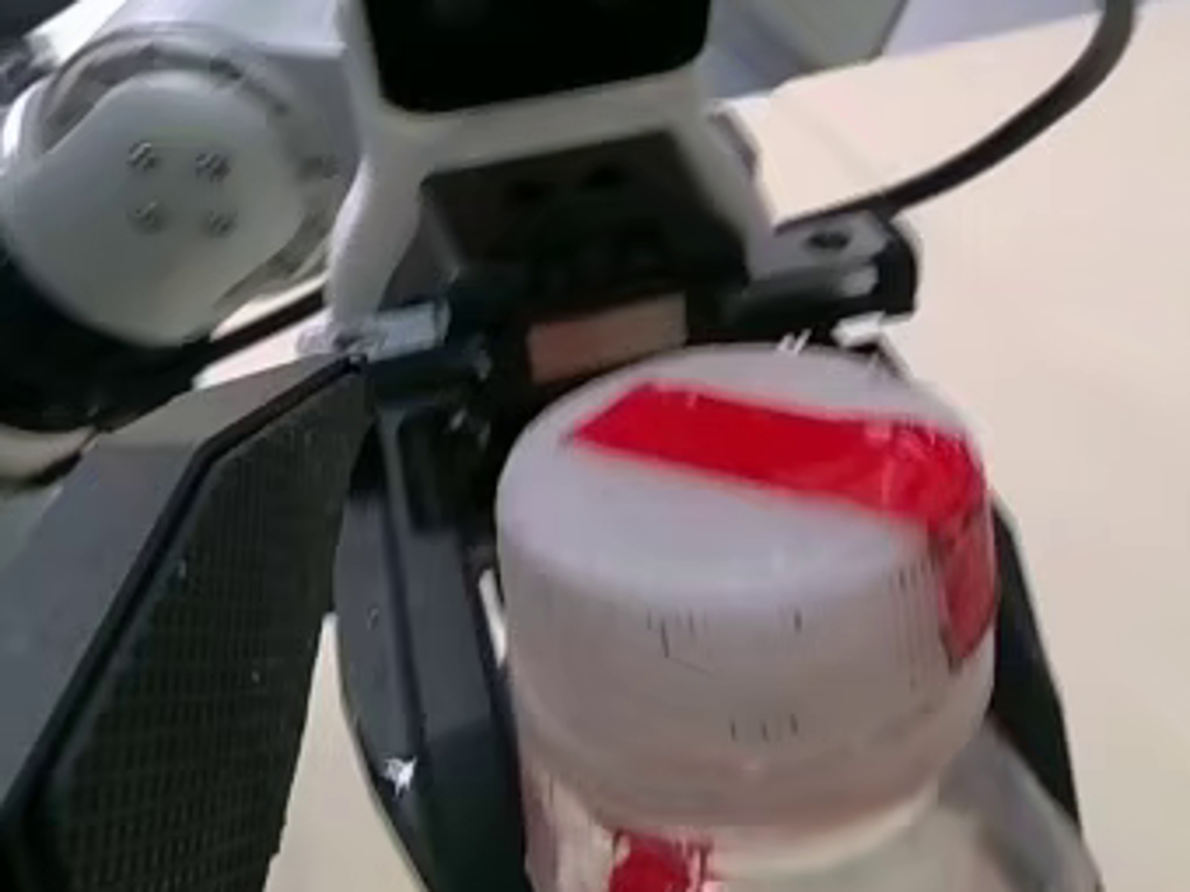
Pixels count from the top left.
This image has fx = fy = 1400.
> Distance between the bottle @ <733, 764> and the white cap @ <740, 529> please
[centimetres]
They're about 1.6 cm apart.
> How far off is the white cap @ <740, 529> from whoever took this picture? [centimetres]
That's 9.5 cm.
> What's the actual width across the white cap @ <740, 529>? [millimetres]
I'd say 35 mm.
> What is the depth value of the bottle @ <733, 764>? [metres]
Around 0.094 m.
